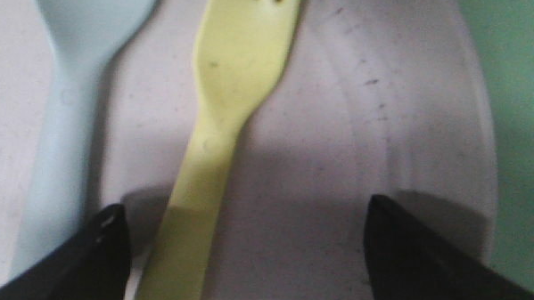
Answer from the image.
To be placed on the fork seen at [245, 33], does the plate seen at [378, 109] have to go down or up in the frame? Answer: Up
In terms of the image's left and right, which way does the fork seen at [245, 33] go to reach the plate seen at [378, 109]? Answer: Right
